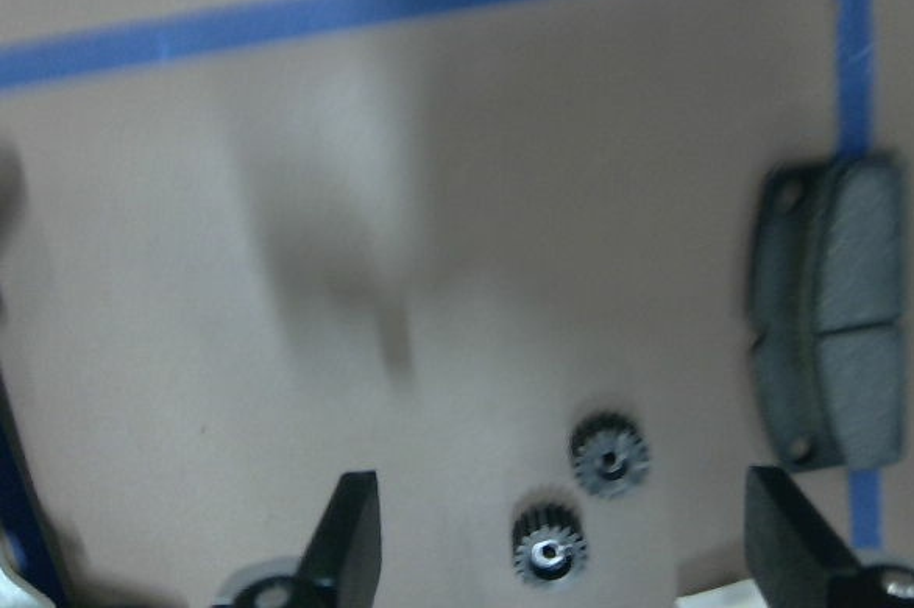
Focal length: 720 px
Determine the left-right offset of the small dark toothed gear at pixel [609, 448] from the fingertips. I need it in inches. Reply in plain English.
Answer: The sideways correction needed to align the end effector with the small dark toothed gear at pixel [609, 448] is 0.7in to the right.
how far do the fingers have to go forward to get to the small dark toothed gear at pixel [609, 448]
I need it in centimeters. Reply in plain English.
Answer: The forward offset of the small dark toothed gear at pixel [609, 448] from the gripper's fingertips along the gripper's pointing direction is 4.1cm.
